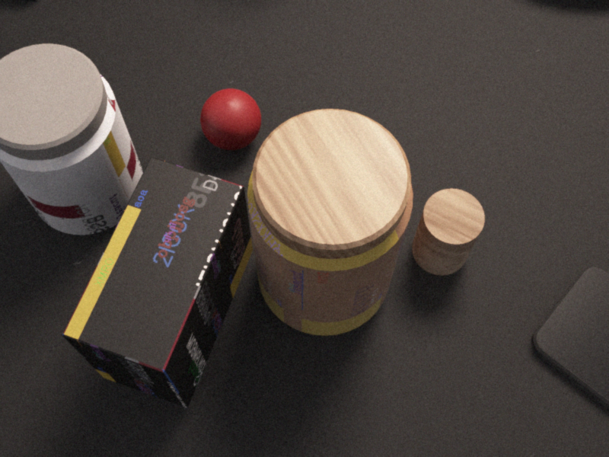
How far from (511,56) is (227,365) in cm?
29.6

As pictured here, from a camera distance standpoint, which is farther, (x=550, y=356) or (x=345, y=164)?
(x=550, y=356)

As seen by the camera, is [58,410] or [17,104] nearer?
[17,104]

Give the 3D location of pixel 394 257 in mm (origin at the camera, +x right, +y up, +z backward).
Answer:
(47, -15, -404)

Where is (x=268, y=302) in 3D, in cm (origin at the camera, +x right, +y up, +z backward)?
(-2.2, -4.4, -46.8)

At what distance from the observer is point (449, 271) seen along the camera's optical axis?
0.487m

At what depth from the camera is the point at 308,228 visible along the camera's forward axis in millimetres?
357

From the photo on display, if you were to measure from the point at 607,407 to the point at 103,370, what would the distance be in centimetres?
29.0

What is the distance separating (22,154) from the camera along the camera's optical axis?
0.408 m

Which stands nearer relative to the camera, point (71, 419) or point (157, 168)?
point (157, 168)

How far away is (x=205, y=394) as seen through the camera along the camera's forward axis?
0.460 m

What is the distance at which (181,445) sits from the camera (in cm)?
44.8

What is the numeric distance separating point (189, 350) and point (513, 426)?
0.193 m

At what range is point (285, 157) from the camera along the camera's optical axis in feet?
1.222

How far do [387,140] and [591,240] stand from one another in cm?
19.7

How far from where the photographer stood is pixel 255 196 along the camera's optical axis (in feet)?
1.200

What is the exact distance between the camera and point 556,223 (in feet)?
1.662
